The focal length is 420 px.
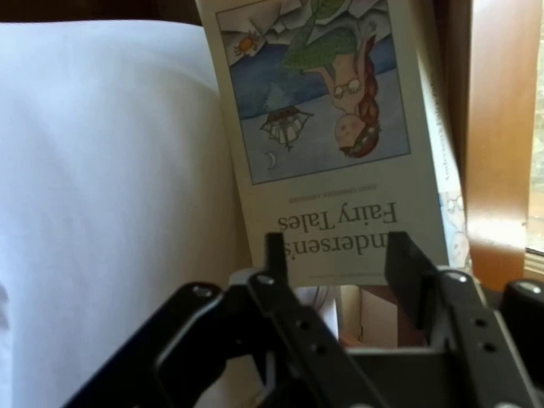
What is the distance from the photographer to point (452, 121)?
0.23 metres

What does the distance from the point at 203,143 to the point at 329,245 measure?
0.10 metres

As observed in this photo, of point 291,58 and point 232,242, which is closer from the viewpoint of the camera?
point 291,58

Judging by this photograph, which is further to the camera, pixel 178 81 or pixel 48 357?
pixel 178 81

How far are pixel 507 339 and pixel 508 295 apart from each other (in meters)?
0.03

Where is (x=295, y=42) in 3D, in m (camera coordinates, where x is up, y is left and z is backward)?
(0.098, -0.014, -0.254)

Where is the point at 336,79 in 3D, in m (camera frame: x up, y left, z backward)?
(0.074, -0.038, -0.247)

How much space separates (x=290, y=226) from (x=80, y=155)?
13.3 cm

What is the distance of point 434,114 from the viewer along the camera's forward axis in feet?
0.75

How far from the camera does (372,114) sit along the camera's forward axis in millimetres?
240

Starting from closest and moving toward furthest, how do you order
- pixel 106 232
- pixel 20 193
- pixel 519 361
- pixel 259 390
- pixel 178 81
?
pixel 519 361
pixel 20 193
pixel 106 232
pixel 178 81
pixel 259 390

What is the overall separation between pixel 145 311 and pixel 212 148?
0.373 feet

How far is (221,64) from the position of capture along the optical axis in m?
0.27

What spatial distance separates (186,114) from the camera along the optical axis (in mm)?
265

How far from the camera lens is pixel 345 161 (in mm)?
251

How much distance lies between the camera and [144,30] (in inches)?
11.00

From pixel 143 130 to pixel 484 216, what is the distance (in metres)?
0.21

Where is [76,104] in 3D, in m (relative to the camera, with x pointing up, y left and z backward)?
(0.056, 0.111, -0.233)

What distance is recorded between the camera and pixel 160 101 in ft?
0.84

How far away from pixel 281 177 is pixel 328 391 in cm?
20.2

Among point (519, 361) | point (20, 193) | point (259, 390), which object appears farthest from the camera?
point (259, 390)

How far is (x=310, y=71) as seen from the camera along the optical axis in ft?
0.83

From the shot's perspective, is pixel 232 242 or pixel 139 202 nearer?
pixel 139 202
